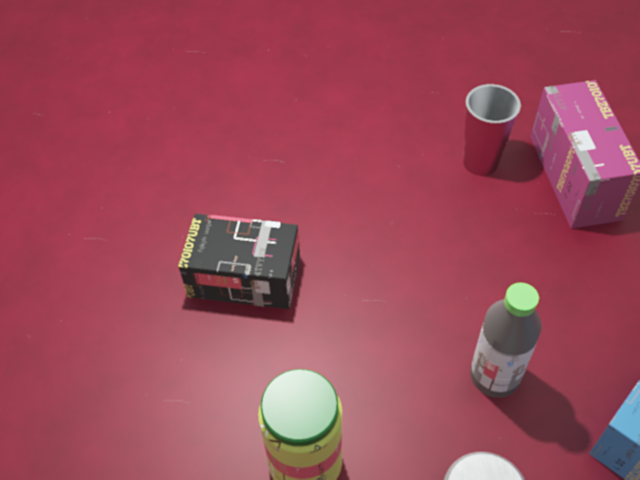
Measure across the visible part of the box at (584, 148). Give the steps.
Physical span ≈ 18.9 cm
Opposite edges: (556, 86), (616, 220)
Apparent span = √((616 - 556)² + (220 - 86)²) = 147 px
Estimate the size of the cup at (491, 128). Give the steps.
Physical span ≈ 11.9 cm
Opposite edges: (488, 174), (494, 85)
Apparent span = √((494 - 488)² + (174 - 85)²) = 89 px
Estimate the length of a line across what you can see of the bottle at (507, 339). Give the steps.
Physical span ≈ 5.4 cm
Opposite edges: (481, 331), (533, 348)
Apparent span = √((533 - 481)² + (348 - 331)²) = 55 px
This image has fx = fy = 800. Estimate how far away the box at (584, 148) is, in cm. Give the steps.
Distance = focal length · physical span / apparent span = 800 · 18.9 / 147 = 102.9 cm
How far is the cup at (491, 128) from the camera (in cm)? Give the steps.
Distance = focal length · physical span / apparent span = 800 · 11.9 / 89 = 107.0 cm
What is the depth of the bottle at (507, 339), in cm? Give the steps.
Distance = focal length · physical span / apparent span = 800 · 5.4 / 55 = 78.5 cm
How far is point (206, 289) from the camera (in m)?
0.95
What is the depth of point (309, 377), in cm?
74.6
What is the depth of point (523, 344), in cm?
79.3
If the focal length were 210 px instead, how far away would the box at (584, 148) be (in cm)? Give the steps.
Distance = focal length · physical span / apparent span = 210 · 18.9 / 147 = 27.0 cm
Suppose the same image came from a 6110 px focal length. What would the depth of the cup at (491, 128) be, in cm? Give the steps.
Distance = focal length · physical span / apparent span = 6110 · 11.9 / 89 = 817.0 cm
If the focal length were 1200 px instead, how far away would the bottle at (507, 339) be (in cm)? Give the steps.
Distance = focal length · physical span / apparent span = 1200 · 5.4 / 55 = 117.8 cm
